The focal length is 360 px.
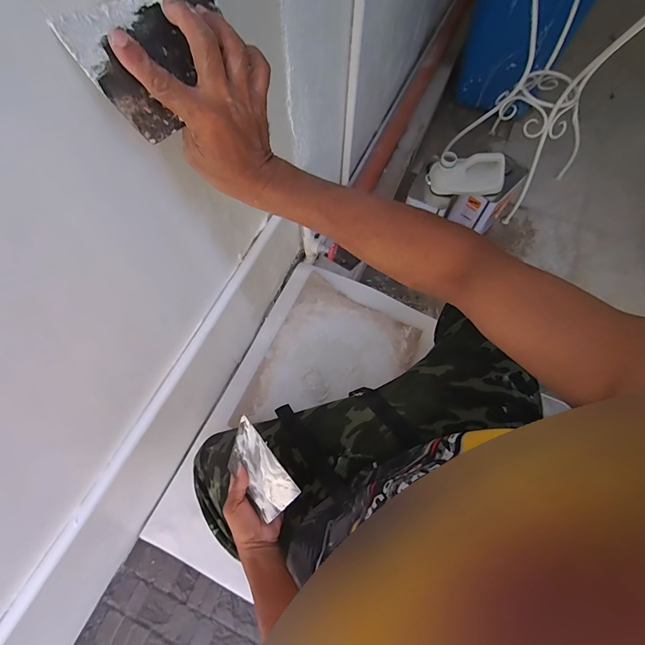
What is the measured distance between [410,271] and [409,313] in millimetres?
538

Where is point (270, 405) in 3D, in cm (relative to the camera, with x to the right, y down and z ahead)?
(-12.3, 19.6, 84.3)

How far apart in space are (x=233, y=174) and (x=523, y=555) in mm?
380

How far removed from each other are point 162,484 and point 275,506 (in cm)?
37.5

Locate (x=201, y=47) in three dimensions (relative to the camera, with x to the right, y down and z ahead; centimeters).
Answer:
(-9.7, -22.1, 28.7)

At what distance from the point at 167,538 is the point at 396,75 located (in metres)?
1.414

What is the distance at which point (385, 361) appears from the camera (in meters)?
0.886

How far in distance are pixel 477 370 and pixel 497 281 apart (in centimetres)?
30.5

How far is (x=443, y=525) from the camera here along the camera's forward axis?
23.3 centimetres

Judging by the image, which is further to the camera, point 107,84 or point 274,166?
point 274,166

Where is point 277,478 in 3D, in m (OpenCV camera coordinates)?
(-0.063, 0.220, 0.504)

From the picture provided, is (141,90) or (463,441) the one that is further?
(463,441)

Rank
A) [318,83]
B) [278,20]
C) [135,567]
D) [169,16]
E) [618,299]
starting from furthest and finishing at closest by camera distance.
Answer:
1. [618,299]
2. [135,567]
3. [318,83]
4. [278,20]
5. [169,16]

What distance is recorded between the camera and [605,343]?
261mm

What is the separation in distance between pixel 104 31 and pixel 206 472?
25.47 inches

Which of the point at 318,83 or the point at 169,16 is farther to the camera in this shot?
the point at 318,83

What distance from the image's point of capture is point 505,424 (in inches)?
22.15

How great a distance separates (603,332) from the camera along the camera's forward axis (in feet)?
0.874

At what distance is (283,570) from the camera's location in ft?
1.665

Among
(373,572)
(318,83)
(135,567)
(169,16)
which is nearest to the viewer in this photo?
(373,572)

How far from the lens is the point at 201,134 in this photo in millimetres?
316

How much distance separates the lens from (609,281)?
1129mm

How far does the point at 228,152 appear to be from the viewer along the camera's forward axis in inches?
12.98
